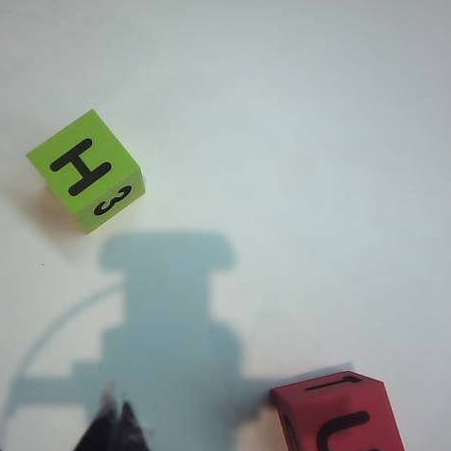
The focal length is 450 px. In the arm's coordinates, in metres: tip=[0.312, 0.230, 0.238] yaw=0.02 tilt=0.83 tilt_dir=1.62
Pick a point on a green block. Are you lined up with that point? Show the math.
Green block: at (91, 173)
Going straight down, the gripper lands at: (158, 380)
Gap right in the picture ≈ -0.041 m
Gap up in the picture ≈ 0.121 m
Picture right, in the arm's axes = (cos(yaw), sin(yaw)) = (cos(0.02), sin(0.02)) = (1.000, 0.020)
Picture up, in the arm's axes = (-sin(yaw), cos(yaw)) = (-0.020, 1.000)
Move = gap right × picture right + gap up × picture up = -0.041 × (1.000, 0.020) + 0.121 × (-0.020, 1.000) = (-0.043, 0.120) m
Target = tip + move = (0.312, 0.230) + (-0.043, 0.120) = (0.269, 0.350) m
Distance to move = √((-0.043)² + 0.120²) = 0.127 m
Lined up (within 0.02 m)? 0.127 ≥ 0.02, so no
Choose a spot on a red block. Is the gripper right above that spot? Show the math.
Red block: at (340, 430)
Going straight down, the gripper lands at: (158, 380)
Gap right in the picture ≈ 0.098 m
Gap up in the picture ≈ -0.021 m
Picture right, in the arm's axes = (cos(yaw), sin(yaw)) = (cos(0.02), sin(0.02)) = (1.000, 0.020)
Picture up, in the arm's axes = (-sin(yaw), cos(yaw)) = (-0.020, 1.000)
Move = gap right × picture right + gap up × picture up = 0.098 × (1.000, 0.020) + (-0.021) × (-0.020, 1.000) = (0.098, -0.019) m
Target = tip + move = (0.312, 0.230) + (0.098, -0.019) = (0.410, 0.211) m
Distance to move = √(0.098² + (-0.019)²) = 0.100 m
Lined up (within 0.02 m)? 0.100 ≥ 0.02, so no
